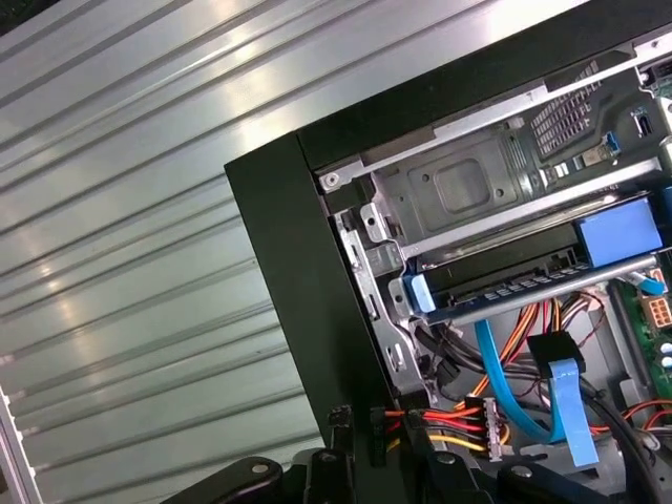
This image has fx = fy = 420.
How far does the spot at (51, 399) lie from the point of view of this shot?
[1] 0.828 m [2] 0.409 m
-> 2
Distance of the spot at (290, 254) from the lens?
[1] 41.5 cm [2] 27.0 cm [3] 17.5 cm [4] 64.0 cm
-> 3
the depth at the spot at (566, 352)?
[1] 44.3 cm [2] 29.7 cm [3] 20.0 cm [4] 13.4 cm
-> 4
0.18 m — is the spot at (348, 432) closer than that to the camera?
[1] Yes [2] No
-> 1
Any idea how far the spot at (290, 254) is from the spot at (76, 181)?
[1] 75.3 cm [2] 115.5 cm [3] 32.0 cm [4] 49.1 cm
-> 3
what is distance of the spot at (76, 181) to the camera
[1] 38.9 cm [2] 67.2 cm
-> 1
